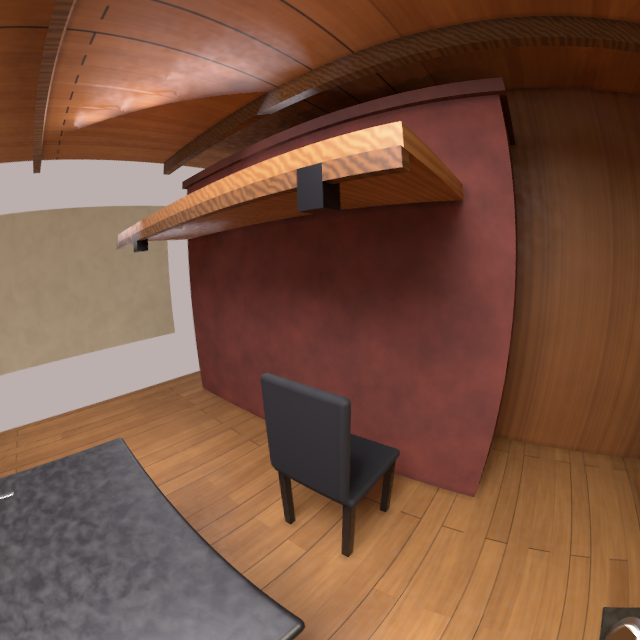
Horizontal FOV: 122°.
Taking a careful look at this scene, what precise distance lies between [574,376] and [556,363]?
0.182 meters

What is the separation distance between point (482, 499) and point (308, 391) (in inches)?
53.92

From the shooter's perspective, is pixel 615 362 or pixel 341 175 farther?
pixel 615 362

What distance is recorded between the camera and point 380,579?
3.243 ft

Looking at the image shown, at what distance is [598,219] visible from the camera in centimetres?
129.0

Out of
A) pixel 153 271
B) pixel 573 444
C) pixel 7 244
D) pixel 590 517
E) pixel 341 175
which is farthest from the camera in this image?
pixel 153 271

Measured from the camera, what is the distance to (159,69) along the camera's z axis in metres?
1.226

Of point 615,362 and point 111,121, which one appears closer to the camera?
point 615,362

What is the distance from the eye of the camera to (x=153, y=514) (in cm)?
60.8

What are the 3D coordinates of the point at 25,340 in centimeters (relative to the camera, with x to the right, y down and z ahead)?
(-509.0, 35.4, 338.5)

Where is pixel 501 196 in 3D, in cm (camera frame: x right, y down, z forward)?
(83.8, -57.1, 112.8)

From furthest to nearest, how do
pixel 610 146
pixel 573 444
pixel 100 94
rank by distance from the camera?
pixel 573 444 > pixel 100 94 > pixel 610 146

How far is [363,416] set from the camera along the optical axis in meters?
1.853

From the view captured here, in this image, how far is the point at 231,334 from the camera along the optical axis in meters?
2.606

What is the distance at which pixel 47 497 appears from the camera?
53.9 centimetres

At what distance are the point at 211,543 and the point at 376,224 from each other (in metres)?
1.943

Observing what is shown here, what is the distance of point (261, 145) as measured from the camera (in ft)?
6.351

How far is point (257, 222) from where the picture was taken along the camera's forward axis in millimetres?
2081

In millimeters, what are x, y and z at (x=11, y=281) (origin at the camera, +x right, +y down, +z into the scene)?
(-5190, -648, 3089)

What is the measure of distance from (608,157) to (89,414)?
496.0 cm

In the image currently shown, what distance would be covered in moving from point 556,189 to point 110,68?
297.3 centimetres

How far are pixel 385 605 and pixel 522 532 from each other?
846 millimetres
